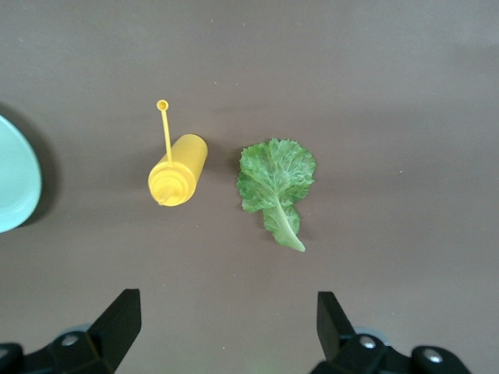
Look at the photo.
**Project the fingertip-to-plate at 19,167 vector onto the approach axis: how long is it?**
approximately 27.1 centimeters

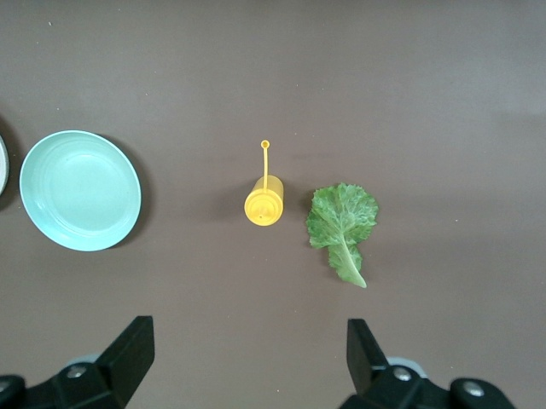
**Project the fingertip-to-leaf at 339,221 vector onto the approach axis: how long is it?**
approximately 36.8 centimeters

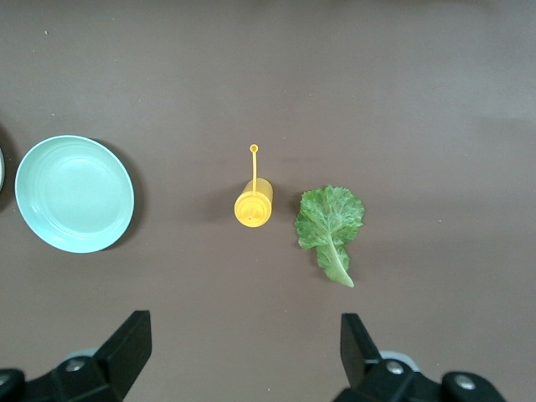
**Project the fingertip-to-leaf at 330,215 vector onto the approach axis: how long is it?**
approximately 37.6 centimeters

